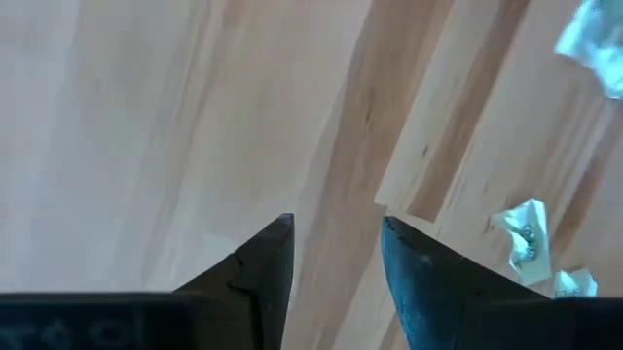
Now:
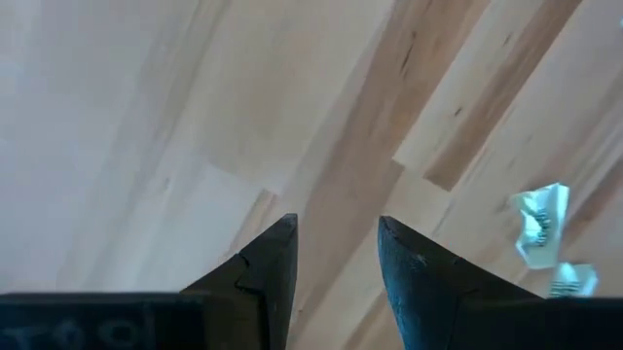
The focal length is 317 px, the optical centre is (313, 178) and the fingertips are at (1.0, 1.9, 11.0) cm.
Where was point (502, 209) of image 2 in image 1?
[488, 230]
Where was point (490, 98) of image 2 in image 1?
[453, 133]
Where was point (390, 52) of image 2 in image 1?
[354, 108]
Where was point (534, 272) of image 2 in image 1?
[533, 285]
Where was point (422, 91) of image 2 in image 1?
[390, 137]
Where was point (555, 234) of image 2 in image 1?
[543, 246]
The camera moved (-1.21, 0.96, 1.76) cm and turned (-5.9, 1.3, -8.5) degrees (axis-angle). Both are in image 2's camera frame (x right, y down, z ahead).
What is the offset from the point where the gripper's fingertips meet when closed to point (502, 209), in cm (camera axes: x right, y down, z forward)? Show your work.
In image 1: (488, 230)
Lens distortion: small
Without the rotation = (488, 230) rotated by (5.9, -1.3, 8.5) degrees = (469, 221)
Disparity in x = 469 − 502 = -33 px
Pixels from centre = 469 − 313 = 156 px
Depth = (focal length × move right − pixels from centre × move ahead) ÷ disparity = (317 × (-1.21) − 156 × 1.76) ÷ (-33) = (-383.57 − 274.56) ÷ (-33) = -658.13 ÷ (-33) = 19.9 cm
Right of the camera ≈ 12.0 cm
Down from the camera ≈ 2.0 cm
Offset = (right, down, depth) − fingertips = (12.0, 2.0, 19.9) − (1.0, 1.9, 11.0) = (11.0, 0.1, 8.9) cm
Would closing now pinch that exact spot? no
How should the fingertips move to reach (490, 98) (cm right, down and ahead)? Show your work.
In image 1: (453, 133)
Lens distortion: small
Without the rotation = (453, 133) rotated by (5.9, -1.3, 8.5) degrees = (454, 121)
Disparity in x = 454 − 490 = -36 px
Pixels from centre = 454 − 313 = 141 px
Depth = (focal length × move right − pixels from centre × move ahead) ÷ disparity = (317 × (-1.21) − 141 × 1.76) ÷ (-36) = (-383.57 − 248.16) ÷ (-36) = -631.73 ÷ (-36) = 17.5 cm
Right of the camera = (x − centre x) × depth ÷ focal length = (490 − 313) × 17.5 ÷ 317 = 9.8 cm
Down from the camera = (y − centre y) × depth ÷ focal length = (98 − 178) × 17.5 ÷ 317 = -4.4 cm
Offset = (right, down, depth) − fingertips = (9.8, -4.4, 17.5) − (1.0, 1.9, 11.0) = (8.8, -6.3, 6.5) cm
Would closing now pinch that exact spot? no
